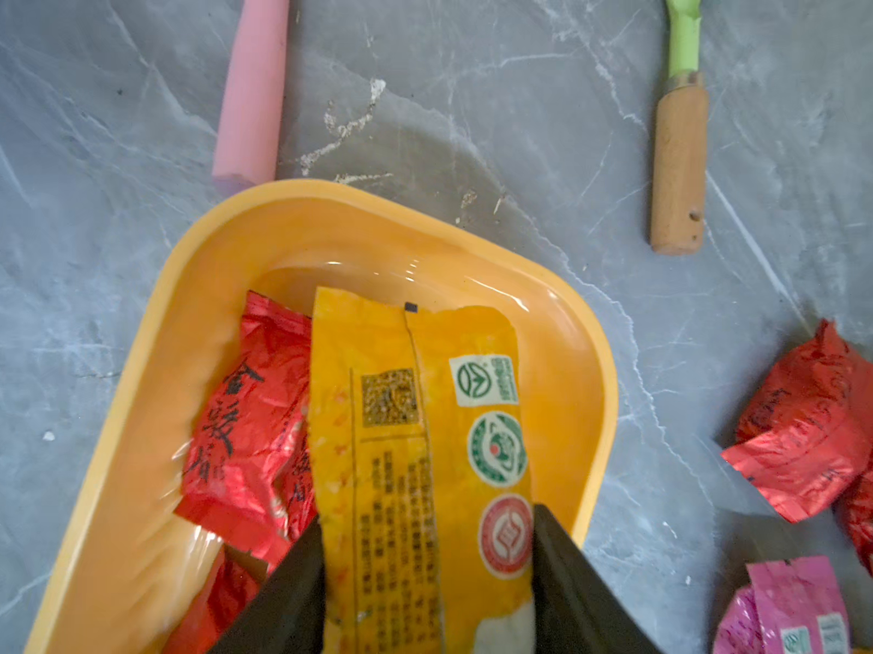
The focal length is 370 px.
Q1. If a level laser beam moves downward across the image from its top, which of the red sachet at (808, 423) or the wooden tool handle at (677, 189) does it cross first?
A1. The wooden tool handle.

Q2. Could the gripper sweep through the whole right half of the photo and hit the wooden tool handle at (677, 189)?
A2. Yes.

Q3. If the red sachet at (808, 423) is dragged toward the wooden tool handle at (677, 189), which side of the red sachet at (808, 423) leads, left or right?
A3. Left.

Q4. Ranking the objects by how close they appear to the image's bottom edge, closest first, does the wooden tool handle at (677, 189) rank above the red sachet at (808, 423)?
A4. No.

